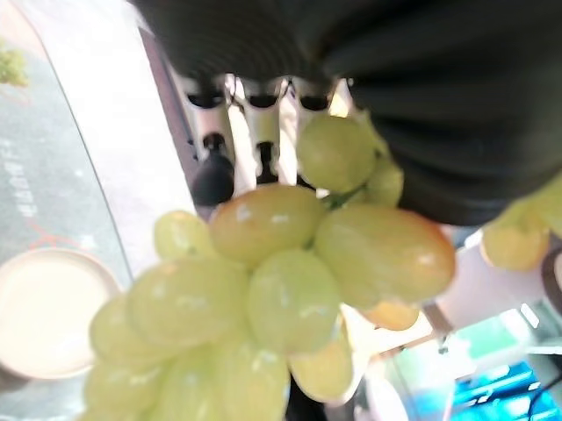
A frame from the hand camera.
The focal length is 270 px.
Operator: From the camera's point of view, is the surface at (363,192) or the surface at (499,133) farther away?
Robot: The surface at (363,192)
Operator: Which of these two is further from the camera: the surface at (483,181), the surface at (223,390)?
Robot: The surface at (223,390)
Operator: Range to the surface at (415,278)?
Robot: Around 2.8 inches
